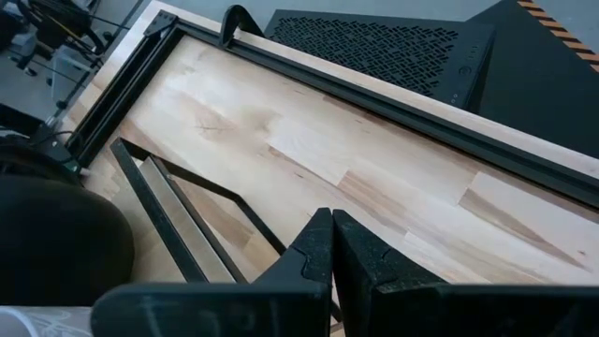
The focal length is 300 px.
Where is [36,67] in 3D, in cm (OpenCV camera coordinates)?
(-228.3, -87.3, 255.4)

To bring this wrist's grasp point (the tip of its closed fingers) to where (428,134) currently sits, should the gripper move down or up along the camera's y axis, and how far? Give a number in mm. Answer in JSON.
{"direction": "up", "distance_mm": 57}

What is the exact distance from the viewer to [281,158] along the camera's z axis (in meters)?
0.396

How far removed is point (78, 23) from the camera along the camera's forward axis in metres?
2.273

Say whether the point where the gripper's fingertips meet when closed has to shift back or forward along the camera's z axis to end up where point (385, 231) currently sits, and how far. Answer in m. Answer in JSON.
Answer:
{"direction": "forward", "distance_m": 0.206}

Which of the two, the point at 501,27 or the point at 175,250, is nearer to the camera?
the point at 175,250

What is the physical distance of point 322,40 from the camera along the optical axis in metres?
0.797

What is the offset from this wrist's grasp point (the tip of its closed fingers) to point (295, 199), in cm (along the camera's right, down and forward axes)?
(-2.1, 1.7, 25.9)

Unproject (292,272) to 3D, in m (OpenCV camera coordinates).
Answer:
(-0.002, 0.021, 0.062)

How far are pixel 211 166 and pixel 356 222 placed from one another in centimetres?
37.9

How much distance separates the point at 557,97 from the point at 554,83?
57 millimetres

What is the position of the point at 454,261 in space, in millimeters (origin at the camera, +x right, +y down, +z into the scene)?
(141, 86, 282)

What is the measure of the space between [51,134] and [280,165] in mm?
519

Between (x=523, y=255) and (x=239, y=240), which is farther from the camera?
(x=239, y=240)

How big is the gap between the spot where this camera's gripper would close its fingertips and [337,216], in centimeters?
1.3

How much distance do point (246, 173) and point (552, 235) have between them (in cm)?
33.3

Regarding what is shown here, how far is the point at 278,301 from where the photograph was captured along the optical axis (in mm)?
34

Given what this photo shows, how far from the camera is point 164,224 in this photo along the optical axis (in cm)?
18.9

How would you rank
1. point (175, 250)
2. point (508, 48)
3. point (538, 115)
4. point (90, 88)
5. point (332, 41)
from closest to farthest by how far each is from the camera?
point (175, 250)
point (90, 88)
point (332, 41)
point (538, 115)
point (508, 48)

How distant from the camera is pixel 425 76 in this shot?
25.60 inches

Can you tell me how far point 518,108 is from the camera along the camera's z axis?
105.6 centimetres

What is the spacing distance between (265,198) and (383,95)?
0.629ft

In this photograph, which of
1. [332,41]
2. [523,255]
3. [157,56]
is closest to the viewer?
[523,255]

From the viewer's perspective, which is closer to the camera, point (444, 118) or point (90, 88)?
point (444, 118)

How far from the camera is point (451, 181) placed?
30.7 centimetres

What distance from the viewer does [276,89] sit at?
0.440 m

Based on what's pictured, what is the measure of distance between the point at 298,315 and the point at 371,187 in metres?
0.312
